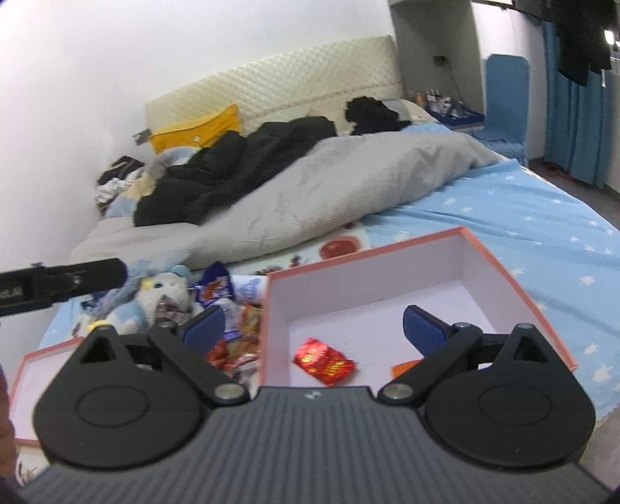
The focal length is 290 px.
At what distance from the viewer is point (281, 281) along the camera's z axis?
1.501 ft

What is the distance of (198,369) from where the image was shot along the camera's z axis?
6.3 centimetres

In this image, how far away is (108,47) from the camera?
1.358m

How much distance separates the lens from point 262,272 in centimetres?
64.2

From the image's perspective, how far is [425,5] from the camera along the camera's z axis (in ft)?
4.402

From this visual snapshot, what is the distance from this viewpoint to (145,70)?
154.1cm

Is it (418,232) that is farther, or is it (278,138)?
(278,138)

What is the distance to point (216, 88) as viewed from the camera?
1.644 meters

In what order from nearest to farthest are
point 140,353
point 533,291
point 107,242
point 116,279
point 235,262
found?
point 140,353 < point 116,279 < point 533,291 < point 235,262 < point 107,242

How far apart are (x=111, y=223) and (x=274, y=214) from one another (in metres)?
0.845

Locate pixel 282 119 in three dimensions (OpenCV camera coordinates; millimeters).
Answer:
(-221, -802, 1801)

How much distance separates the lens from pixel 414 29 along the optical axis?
1546mm

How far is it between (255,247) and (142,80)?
1858mm

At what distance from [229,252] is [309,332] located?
301 millimetres

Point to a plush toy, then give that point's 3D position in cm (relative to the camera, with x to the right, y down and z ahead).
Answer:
(167, 295), at (-29.9, 11.3, 51.9)

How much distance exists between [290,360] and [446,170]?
25.43 inches

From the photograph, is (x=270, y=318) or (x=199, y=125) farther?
(x=199, y=125)

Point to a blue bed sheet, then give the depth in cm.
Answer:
(523,233), 52.6 cm

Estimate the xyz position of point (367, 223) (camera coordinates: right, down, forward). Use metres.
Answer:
(0.128, -0.039, 0.702)
